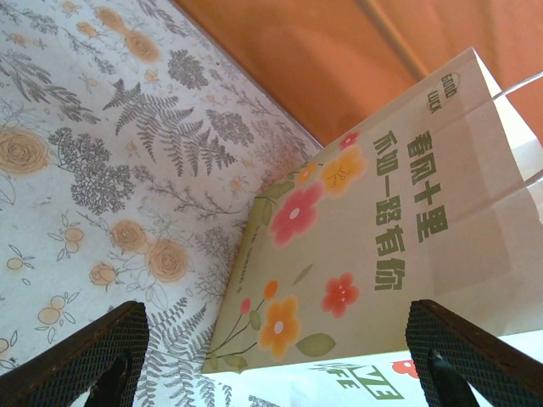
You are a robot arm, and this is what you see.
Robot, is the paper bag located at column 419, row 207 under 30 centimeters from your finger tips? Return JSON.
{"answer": true}
